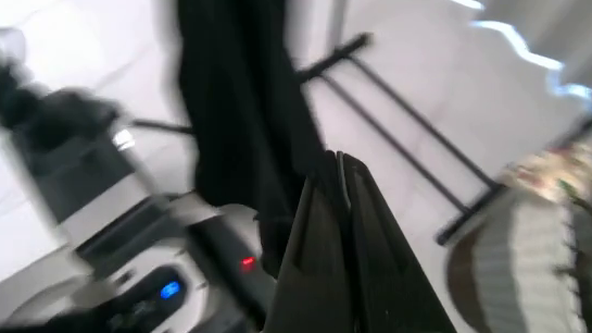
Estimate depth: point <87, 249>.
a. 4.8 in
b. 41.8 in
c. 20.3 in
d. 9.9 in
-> c.
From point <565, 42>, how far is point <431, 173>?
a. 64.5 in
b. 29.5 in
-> b.
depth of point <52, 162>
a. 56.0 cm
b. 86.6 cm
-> a.
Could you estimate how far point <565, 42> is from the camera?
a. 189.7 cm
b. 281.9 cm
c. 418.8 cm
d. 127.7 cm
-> d.
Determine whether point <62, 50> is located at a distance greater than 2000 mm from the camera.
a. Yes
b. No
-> b.
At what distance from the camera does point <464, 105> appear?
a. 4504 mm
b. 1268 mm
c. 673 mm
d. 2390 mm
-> b.
